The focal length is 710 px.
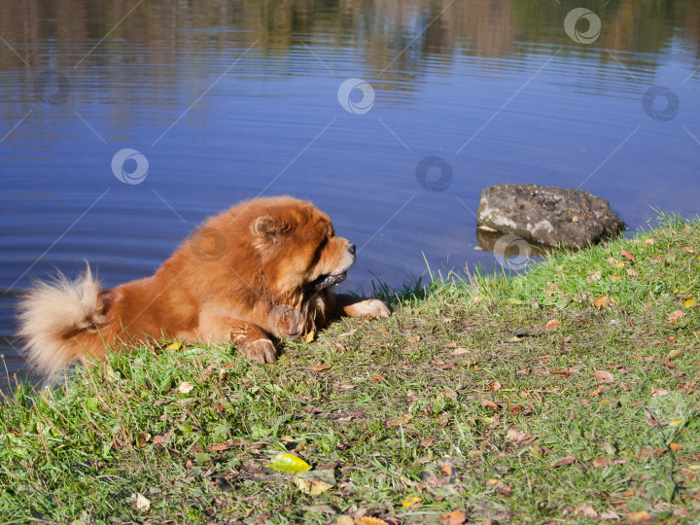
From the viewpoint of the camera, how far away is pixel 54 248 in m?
8.12

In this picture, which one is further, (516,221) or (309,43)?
(309,43)

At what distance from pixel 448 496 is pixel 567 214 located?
6304mm

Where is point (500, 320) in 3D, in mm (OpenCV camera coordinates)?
(1108, 427, 5221)

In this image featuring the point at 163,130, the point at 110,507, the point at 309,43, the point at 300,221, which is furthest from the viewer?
the point at 309,43

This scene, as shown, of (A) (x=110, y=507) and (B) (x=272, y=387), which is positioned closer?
(A) (x=110, y=507)

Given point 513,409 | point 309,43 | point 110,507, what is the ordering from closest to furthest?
point 110,507, point 513,409, point 309,43

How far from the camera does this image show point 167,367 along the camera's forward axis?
4.40 metres

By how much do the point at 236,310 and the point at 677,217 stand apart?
4.94 metres

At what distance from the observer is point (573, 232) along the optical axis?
28.5ft

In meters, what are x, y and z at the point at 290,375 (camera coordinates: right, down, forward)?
(-0.38, 0.71, 4.42)

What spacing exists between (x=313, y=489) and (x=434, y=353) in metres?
1.64

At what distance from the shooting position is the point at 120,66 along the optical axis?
17.0 m

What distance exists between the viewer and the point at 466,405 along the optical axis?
3973 mm

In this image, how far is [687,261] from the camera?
5793mm

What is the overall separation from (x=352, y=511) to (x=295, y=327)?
1871mm

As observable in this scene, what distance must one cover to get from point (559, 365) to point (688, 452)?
1.19 metres

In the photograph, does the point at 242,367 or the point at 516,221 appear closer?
the point at 242,367

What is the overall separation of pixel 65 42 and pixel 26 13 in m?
5.20

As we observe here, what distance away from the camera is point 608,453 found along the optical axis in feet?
11.0

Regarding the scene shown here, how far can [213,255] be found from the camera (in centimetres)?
463

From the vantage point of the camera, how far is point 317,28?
23582 millimetres

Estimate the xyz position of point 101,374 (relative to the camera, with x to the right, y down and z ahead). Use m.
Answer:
(-1.55, 0.70, 4.38)
